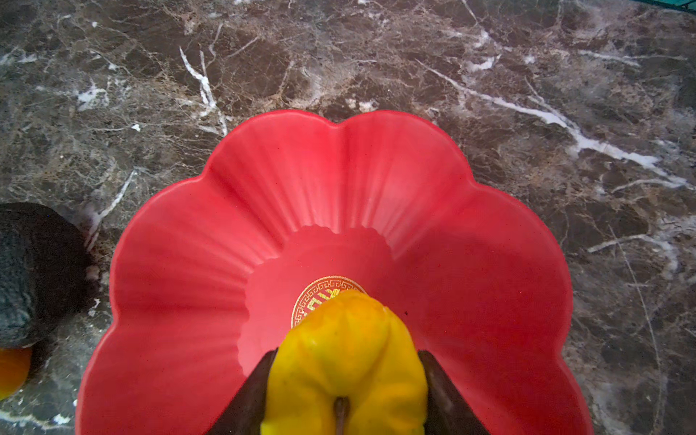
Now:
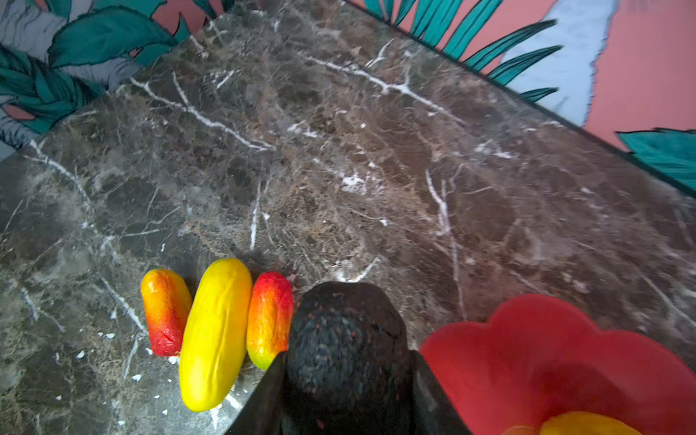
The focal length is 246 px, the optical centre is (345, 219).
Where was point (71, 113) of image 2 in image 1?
out of view
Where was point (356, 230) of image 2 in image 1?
[103, 150]
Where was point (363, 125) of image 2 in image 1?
[95, 24]
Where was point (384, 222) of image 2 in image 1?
[136, 127]
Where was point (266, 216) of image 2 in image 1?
out of view
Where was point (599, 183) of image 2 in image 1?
out of view
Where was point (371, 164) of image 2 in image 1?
[111, 66]
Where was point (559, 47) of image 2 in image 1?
out of view
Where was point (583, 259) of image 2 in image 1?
[366, 77]
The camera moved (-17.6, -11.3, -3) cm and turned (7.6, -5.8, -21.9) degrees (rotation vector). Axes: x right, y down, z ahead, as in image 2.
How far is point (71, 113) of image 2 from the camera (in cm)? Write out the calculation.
Same point in image 1: out of view, so can't triangulate
Estimated depth ~ 38.5 cm
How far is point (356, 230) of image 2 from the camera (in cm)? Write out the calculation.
Same point in image 1: (103, 150)
Lens distortion: small
Without the rotation = (103, 150) rotated by (-7.6, 5.8, 21.9) degrees = (188, 118)
Disparity in x = 188 - 356 = -168 px
Pixels from centre = 188 - 345 = -157 px
Depth = (focal length * move right - pixels from centre * move ahead) / disparity = (246 * (-17.6) - (-157) * (-3)) / (-168) = (-4329.6 - 471) / (-168) = -4800.6 / (-168) = 28.6 cm
